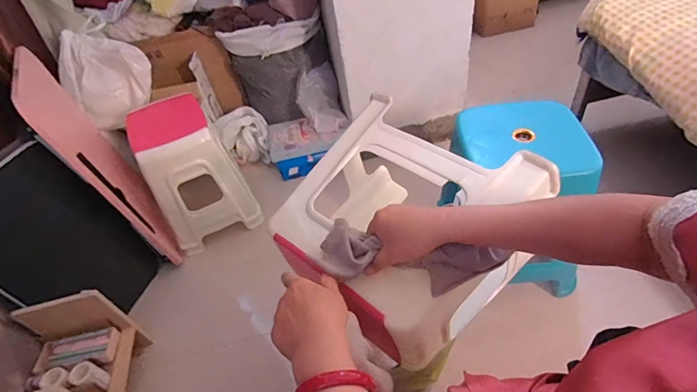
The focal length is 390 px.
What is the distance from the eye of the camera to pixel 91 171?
36.18 inches

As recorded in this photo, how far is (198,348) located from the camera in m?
1.048

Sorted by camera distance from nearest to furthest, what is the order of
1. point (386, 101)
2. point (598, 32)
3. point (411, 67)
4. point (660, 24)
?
1. point (386, 101)
2. point (660, 24)
3. point (598, 32)
4. point (411, 67)

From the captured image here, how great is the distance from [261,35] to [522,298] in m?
1.084

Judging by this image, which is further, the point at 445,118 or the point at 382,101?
the point at 445,118

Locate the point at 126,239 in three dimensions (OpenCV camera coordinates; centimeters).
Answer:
(-61.9, 12.4, 114.5)

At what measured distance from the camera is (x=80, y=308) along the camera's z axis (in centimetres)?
88.5

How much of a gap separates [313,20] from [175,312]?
95.5 cm

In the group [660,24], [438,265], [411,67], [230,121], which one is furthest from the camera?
[230,121]

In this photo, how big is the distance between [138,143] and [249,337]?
0.632 metres

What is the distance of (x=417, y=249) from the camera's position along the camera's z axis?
0.463 m

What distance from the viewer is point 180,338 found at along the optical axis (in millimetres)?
1040

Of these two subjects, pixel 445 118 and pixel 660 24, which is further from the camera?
pixel 445 118

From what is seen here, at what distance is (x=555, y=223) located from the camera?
41.3 cm

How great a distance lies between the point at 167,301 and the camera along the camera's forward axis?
3.555ft

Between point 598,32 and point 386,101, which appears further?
point 598,32

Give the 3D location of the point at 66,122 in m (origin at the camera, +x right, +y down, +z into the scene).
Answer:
(-0.652, -0.170, 0.968)

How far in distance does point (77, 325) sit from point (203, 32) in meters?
0.930

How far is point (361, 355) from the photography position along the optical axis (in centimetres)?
43.5

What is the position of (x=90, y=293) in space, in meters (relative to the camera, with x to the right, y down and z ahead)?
(-0.544, 0.208, 0.867)

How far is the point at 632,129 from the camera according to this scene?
1213 mm

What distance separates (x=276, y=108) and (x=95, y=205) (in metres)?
0.628

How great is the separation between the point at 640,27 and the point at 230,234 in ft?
4.127
